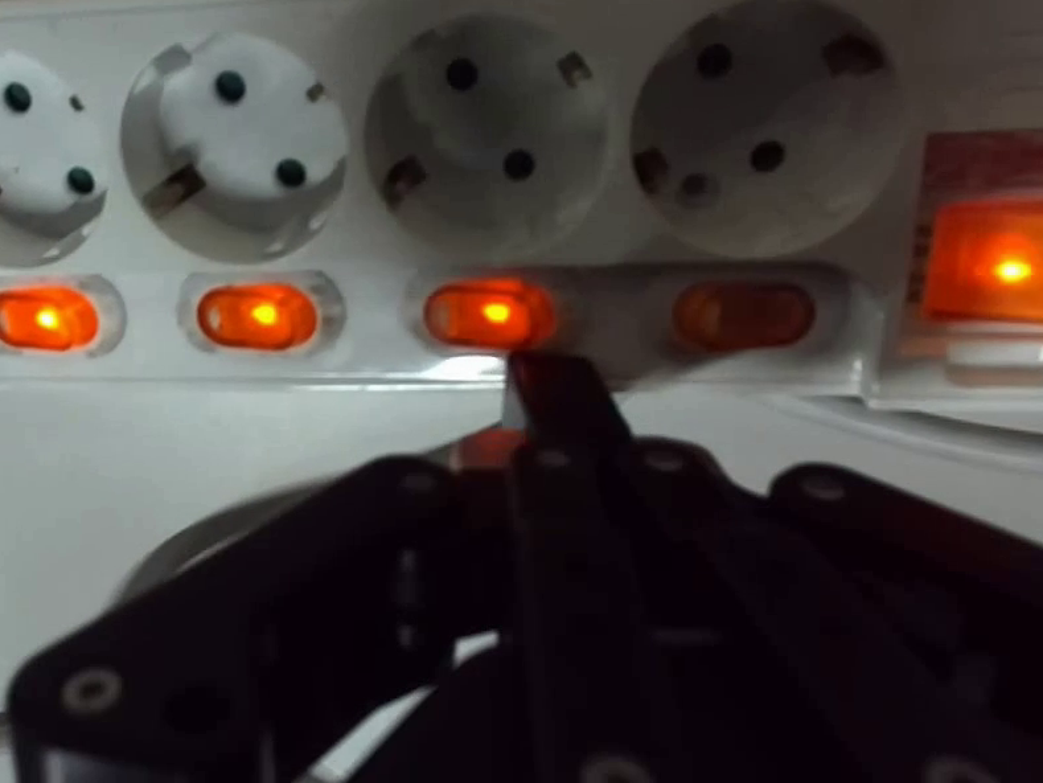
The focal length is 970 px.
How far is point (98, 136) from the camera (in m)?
0.164
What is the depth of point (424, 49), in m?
0.157
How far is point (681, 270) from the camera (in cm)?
15.8
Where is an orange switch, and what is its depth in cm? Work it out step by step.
Location: (1006, 255)
Edge pixels: (1005, 322), (1010, 199)
Size in pixels = √((1010 - 1005)² + (322 - 199)²) = 123 px
Actual size ≈ 2.0 cm
Distance = focal length · actual size / size in pixels = 970 · 2.0 / 123 = 15.8 cm
